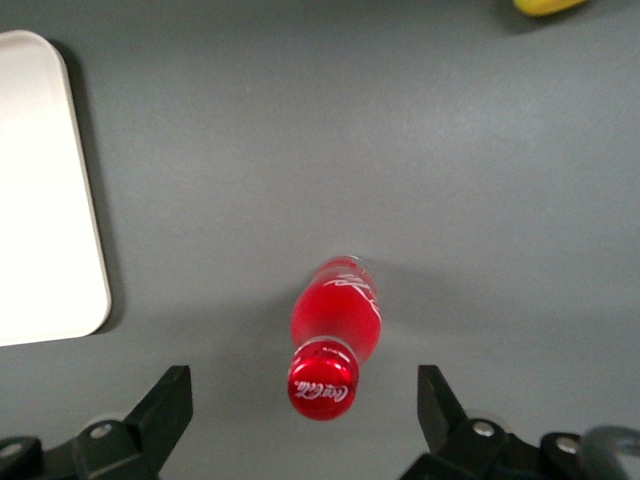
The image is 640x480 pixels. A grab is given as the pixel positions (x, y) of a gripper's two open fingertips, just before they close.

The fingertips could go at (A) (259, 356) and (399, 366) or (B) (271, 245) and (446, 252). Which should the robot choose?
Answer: A

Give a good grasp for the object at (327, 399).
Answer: [[274, 345], [383, 367]]

